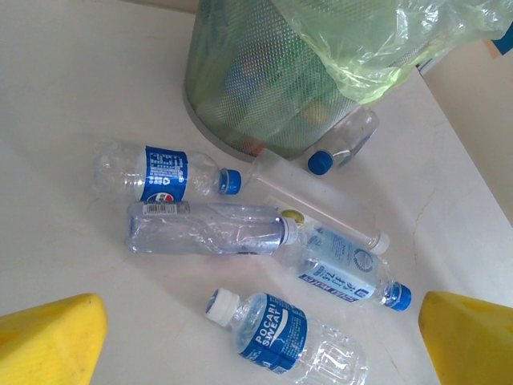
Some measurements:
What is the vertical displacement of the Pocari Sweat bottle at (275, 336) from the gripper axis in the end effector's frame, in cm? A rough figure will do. Down: 16 cm
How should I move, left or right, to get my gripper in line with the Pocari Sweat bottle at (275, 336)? Right
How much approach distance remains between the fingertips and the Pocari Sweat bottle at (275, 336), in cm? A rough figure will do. 12 cm
